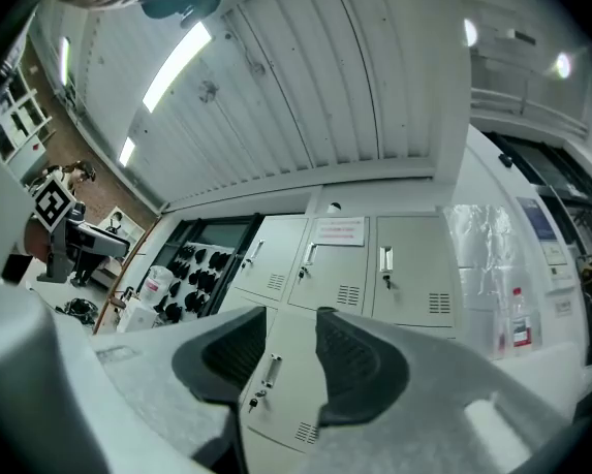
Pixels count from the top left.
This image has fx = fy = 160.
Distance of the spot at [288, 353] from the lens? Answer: Its depth is about 0.442 meters.
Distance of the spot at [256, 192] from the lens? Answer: Its depth is about 2.016 meters.
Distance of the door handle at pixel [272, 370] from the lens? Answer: Its depth is about 0.420 meters.
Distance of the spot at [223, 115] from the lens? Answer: Its depth is about 1.378 meters.
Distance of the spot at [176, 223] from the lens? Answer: Its depth is about 3.546 meters.
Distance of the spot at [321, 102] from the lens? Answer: Its depth is about 1.107 meters.
